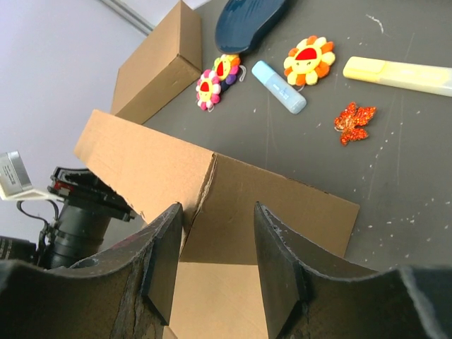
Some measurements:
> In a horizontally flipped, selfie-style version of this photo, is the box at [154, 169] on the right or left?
right
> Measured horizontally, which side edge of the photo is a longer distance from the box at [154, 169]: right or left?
right
